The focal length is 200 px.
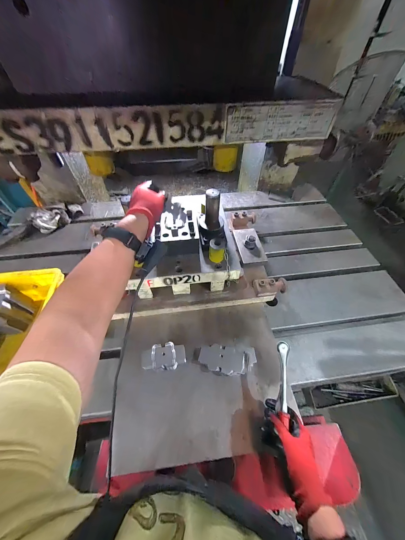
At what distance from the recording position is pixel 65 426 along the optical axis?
20.1cm

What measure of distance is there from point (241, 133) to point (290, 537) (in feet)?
1.943

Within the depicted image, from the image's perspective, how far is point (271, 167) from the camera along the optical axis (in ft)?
3.293

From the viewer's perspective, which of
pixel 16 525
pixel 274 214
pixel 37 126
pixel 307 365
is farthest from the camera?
pixel 274 214

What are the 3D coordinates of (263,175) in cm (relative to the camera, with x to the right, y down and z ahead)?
(31.6, -48.7, 103.7)

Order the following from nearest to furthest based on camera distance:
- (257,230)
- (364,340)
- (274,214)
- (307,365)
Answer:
1. (307,365)
2. (364,340)
3. (257,230)
4. (274,214)

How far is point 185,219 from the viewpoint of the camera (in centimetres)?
57.2

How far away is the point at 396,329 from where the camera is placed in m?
0.609

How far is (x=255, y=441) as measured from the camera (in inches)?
17.72

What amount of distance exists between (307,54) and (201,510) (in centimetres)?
138.5

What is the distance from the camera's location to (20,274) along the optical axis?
570 mm

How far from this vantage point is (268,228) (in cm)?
86.2

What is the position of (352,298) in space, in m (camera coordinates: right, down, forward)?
(0.511, 0.096, 0.688)

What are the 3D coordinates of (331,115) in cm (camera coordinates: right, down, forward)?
(18.5, -22.0, 28.8)

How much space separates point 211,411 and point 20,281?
63.5 cm

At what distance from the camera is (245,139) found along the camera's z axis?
0.293m

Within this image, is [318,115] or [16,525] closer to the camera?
[16,525]

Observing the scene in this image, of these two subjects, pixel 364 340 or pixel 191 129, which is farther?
pixel 364 340

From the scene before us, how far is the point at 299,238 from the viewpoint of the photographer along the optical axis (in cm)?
85.3

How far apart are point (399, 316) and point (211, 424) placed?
64.3cm

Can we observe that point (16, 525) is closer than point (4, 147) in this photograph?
Yes

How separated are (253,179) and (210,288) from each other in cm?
81.5

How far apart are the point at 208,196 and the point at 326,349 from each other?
523 millimetres
